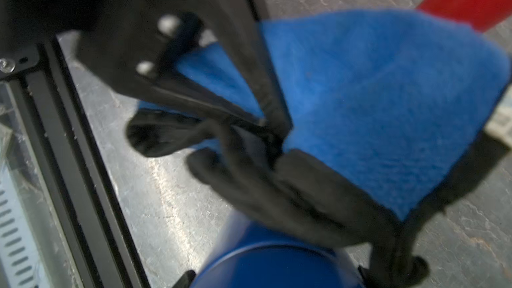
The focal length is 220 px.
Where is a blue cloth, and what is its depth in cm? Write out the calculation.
Location: (394, 81)
Edges: (263, 22), (470, 143)
Size in the image = sqrt((470 - 263)^2 + (143 - 22)^2) = 240 px
Real size ≈ 8.1 cm
Depth = focal length * real size / size in the image = 220 * 8.1 / 240 = 7.4 cm
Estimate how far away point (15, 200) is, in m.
0.261
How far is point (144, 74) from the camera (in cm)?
8.7
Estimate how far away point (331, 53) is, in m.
0.083
